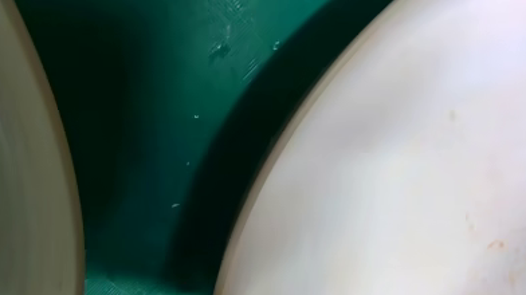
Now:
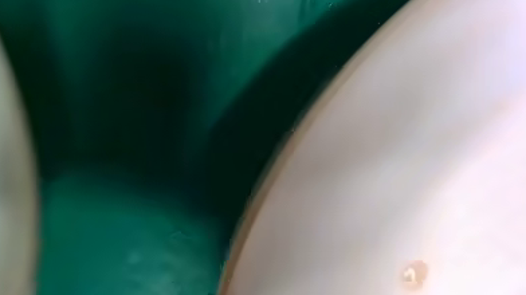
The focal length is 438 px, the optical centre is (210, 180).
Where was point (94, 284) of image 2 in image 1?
out of view
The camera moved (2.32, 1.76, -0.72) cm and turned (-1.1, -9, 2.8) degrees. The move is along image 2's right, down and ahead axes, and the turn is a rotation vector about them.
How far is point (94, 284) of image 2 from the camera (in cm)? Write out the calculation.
Match in image 1: out of view, so can't triangulate
Estimated depth ≈ 12.3 cm
